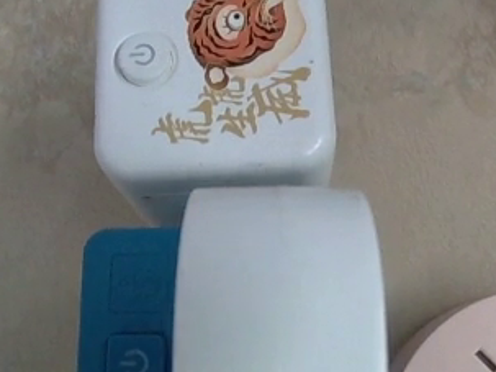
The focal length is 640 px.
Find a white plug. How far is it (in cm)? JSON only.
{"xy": [211, 87], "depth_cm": 14.7}
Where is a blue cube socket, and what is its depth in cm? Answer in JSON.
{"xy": [128, 264], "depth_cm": 13.8}
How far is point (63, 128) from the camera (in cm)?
23.9
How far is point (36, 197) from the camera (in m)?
0.232
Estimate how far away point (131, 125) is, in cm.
14.6
